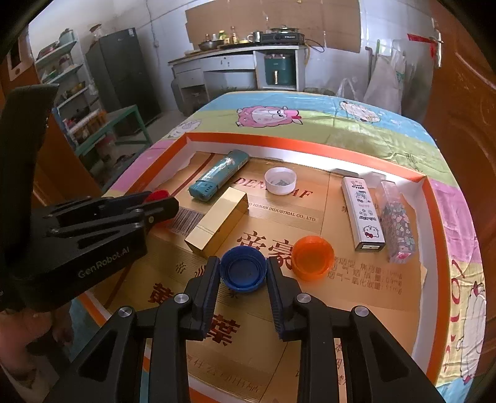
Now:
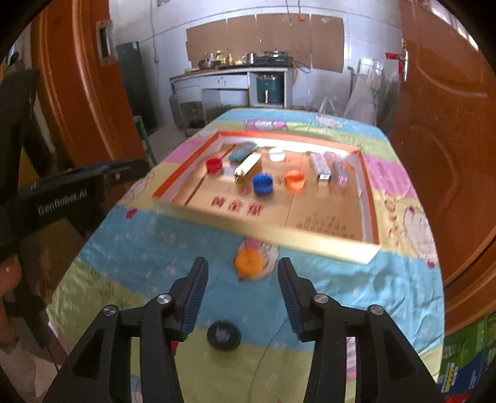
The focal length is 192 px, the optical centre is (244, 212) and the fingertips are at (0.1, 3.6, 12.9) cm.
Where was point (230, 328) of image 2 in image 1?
out of view
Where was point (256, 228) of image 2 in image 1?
out of view
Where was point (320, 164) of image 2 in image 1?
[362, 206]
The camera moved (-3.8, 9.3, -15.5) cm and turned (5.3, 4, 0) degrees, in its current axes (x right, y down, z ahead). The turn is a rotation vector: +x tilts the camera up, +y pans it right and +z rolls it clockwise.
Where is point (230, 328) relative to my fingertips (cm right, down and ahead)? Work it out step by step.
Same point in image 1: out of view, so can't triangulate
Estimated depth ≈ 14.7 cm
Right of the camera ≈ -1.3 cm
Down from the camera ≈ 10.3 cm
From the fingertips = (right, down, depth) - fingertips = (-1.3, 10.3, 14.7) - (0.1, 3.6, 12.9) = (-1.4, 6.7, 1.8) cm
Between the fingers? no
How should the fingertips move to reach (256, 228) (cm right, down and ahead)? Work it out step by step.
Same point in image 1: out of view, so can't triangulate
Estimated depth ≈ 21.0 cm
Right of the camera = (x - centre x) × depth / focal length = (256 - 244) × 21.0 / 192 = 1.3 cm
Down from the camera = (y - centre y) × depth / focal length = (228 - 212) × 21.0 / 192 = 1.8 cm
From the fingertips = (right, down, depth) - fingertips = (1.3, 1.8, 21.0) - (0.1, 3.6, 12.9) = (1.2, -1.8, 8.1) cm
Between the fingers? no
